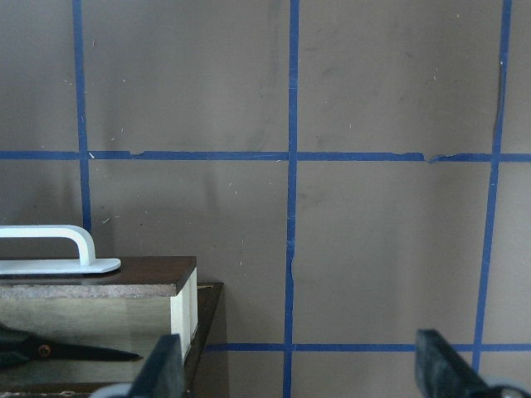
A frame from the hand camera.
The approach-axis offset between the TCP and the scissors at 21,346 is 172 mm.
To center on the scissors at 21,346, the arm must translate left.
